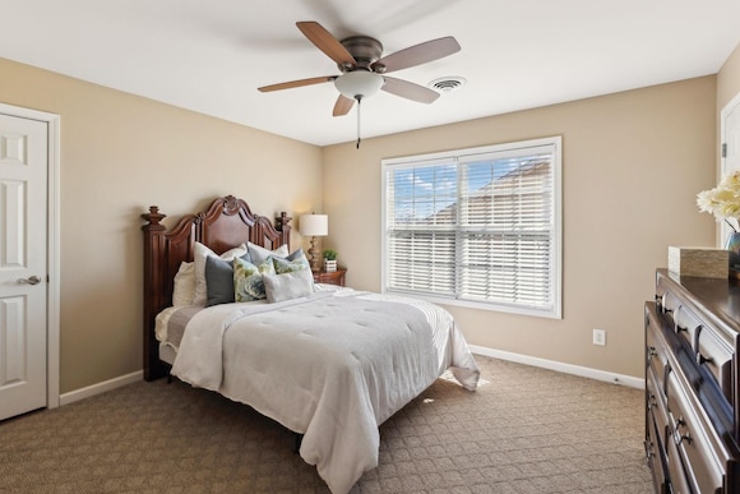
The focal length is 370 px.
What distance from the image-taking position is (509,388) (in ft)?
10.4

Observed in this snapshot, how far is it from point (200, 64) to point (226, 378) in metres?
2.18

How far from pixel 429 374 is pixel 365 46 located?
7.33 feet

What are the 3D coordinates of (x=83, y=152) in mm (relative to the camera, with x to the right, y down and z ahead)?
(-2252, -743, 2776)

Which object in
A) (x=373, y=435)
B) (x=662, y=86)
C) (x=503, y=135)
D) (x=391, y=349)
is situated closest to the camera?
(x=373, y=435)

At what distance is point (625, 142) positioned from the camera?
315cm

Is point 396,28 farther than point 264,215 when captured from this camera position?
No

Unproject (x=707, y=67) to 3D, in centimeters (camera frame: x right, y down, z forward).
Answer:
(242, -130, 270)

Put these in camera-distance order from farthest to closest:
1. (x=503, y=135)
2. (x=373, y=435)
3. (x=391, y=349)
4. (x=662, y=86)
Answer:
(x=503, y=135), (x=662, y=86), (x=391, y=349), (x=373, y=435)

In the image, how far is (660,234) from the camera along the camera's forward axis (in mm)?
3058

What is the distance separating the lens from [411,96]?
8.32ft

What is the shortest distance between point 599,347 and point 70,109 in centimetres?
478

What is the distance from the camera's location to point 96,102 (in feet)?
9.29

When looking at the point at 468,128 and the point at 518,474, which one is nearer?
the point at 518,474

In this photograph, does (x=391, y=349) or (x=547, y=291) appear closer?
(x=391, y=349)

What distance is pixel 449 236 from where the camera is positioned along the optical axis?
4170mm

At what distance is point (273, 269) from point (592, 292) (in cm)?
288

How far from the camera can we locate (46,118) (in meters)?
2.57

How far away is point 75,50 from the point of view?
2302mm

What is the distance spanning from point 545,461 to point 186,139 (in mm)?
3830

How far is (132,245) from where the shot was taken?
3114mm

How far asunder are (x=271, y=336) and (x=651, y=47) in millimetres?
3057

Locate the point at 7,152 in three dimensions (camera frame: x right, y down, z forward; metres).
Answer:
(-2.50, -0.65, 2.41)
